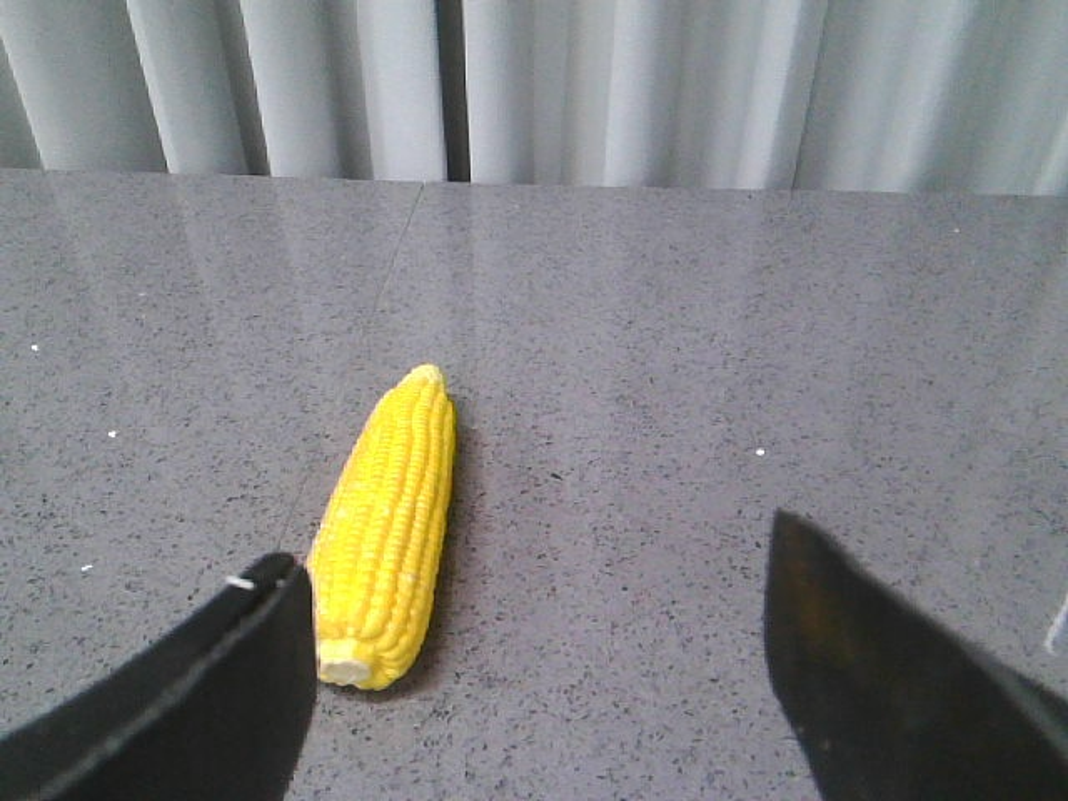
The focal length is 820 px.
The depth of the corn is 30.6 cm.
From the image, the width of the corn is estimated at 4.8 cm.
